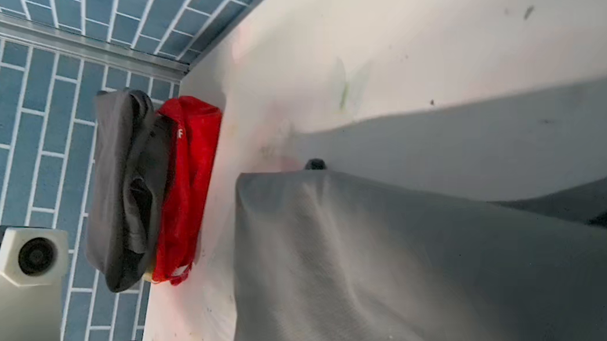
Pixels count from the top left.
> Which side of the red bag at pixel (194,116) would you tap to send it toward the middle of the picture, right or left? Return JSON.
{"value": "left"}
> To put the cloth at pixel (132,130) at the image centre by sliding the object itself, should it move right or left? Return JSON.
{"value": "right"}
